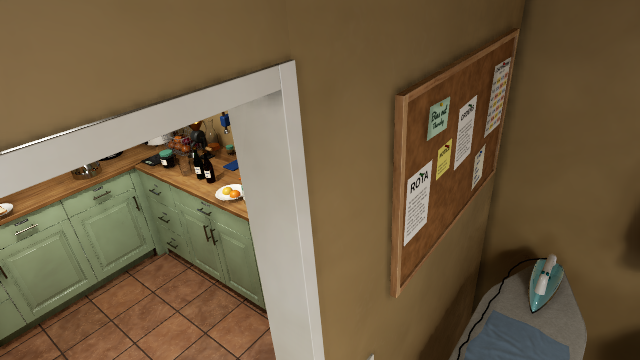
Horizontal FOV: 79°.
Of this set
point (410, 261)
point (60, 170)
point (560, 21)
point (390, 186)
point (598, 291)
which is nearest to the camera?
point (60, 170)

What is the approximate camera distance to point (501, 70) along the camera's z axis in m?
1.380

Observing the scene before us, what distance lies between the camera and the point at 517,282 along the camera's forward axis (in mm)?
1696

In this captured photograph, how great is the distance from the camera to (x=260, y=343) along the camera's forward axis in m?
2.553

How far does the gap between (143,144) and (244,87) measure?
3196mm

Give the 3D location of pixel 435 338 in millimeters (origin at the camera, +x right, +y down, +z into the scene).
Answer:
(518, 710, 1732)

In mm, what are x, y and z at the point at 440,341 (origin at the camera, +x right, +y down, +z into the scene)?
(570, 764, 1829)

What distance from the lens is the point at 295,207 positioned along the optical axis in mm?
651

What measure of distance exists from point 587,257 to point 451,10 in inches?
54.83

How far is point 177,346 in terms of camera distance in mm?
2578

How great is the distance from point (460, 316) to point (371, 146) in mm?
1606

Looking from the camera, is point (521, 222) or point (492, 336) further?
point (521, 222)

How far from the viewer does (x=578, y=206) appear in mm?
1662

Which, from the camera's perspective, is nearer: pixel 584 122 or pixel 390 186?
pixel 390 186

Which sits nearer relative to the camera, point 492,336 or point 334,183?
point 334,183

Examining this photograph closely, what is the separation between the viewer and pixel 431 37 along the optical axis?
0.910m

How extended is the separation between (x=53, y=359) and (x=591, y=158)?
328.4cm

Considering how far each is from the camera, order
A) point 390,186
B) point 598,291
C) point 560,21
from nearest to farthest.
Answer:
point 390,186, point 560,21, point 598,291

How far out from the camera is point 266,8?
0.502 meters

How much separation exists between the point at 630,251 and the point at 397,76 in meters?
1.466

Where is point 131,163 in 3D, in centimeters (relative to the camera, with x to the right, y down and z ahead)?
(-147.4, -12.9, 302.1)

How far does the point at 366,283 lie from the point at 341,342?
0.155m

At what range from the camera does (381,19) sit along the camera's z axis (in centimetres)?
72.2
